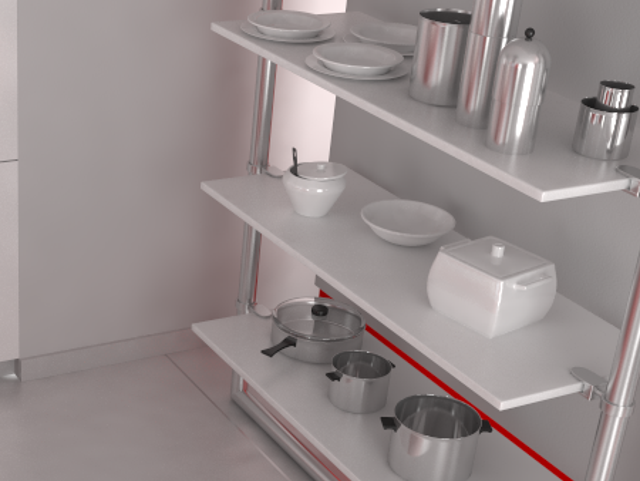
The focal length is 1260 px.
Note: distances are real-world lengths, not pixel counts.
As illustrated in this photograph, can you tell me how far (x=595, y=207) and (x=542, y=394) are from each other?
65 cm

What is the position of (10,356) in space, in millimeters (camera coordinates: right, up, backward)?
(-1127, -421, -4506)

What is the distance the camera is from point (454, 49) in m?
3.17

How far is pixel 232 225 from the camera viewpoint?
483cm

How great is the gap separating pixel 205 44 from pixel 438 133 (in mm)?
1652

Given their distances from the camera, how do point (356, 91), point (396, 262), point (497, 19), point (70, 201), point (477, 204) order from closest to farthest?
point (497, 19)
point (356, 91)
point (396, 262)
point (477, 204)
point (70, 201)

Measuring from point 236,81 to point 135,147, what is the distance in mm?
443

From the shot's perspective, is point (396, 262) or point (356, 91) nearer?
point (356, 91)

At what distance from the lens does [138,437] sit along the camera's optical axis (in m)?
4.30

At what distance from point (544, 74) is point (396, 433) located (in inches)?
44.3

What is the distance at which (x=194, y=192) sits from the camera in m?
4.68

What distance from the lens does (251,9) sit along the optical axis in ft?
14.8

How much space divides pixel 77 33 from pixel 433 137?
5.40 ft

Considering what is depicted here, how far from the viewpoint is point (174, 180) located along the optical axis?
461 cm

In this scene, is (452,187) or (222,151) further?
(222,151)

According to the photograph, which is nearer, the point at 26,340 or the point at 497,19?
the point at 497,19

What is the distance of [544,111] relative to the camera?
3.26 meters

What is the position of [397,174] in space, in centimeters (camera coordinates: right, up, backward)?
(24, 21, -413)

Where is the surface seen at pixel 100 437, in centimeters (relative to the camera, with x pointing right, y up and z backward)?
(-75, -68, -427)

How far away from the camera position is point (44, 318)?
453cm

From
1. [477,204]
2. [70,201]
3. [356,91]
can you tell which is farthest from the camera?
[70,201]

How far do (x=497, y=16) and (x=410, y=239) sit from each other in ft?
2.74

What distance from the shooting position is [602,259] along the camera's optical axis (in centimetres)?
342
